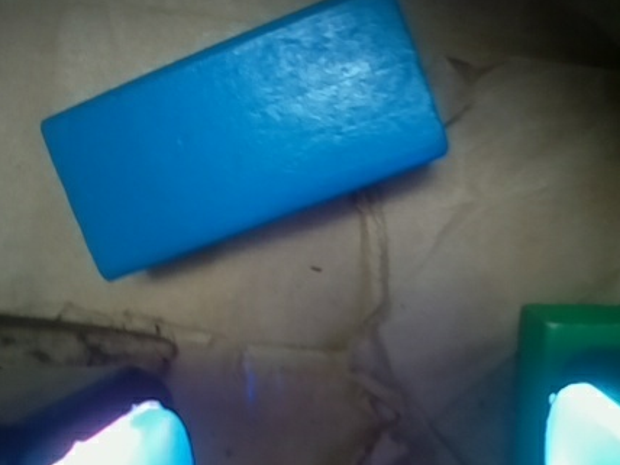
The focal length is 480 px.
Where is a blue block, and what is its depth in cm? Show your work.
Pixel: (309, 107)
Endpoints: (68, 198), (418, 65)
Size in the image = √((418 - 68)² + (198 - 65)²) = 374 px
True size ≈ 5.9 cm
Depth = focal length × true size / size in the image = 480 × 5.9 / 374 = 7.6 cm
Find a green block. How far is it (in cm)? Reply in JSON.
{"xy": [556, 332], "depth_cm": 8.1}
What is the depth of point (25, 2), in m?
0.09
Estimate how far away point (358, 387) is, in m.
0.10
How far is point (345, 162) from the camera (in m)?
0.07
